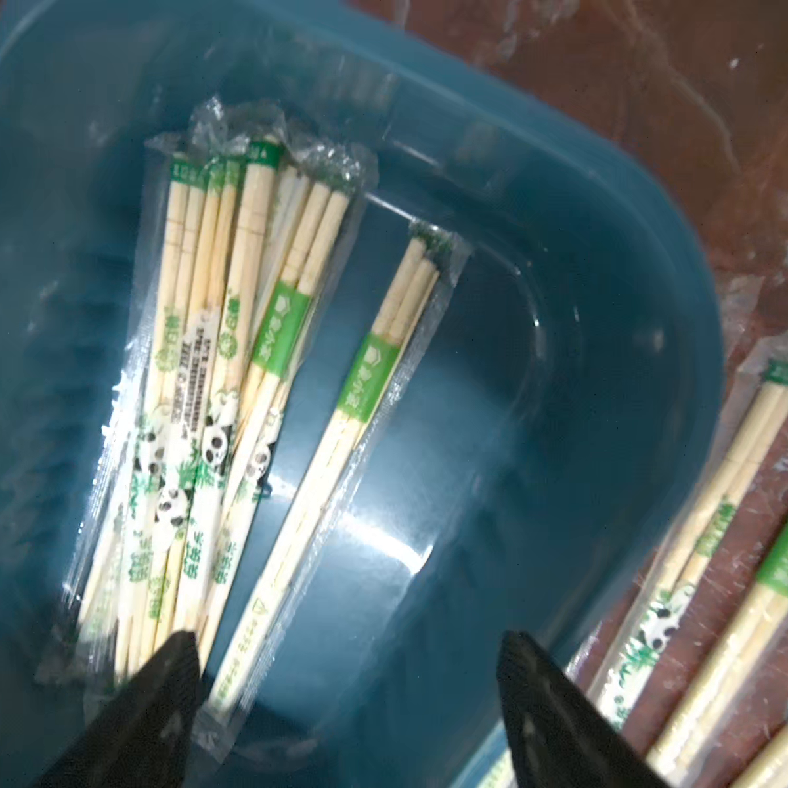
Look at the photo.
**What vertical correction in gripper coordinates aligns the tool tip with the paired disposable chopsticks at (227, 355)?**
It's 3.5 cm up in the gripper's frame.

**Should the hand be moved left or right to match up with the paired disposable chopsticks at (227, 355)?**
Hmm, left.

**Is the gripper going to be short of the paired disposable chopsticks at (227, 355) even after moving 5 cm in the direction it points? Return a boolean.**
true

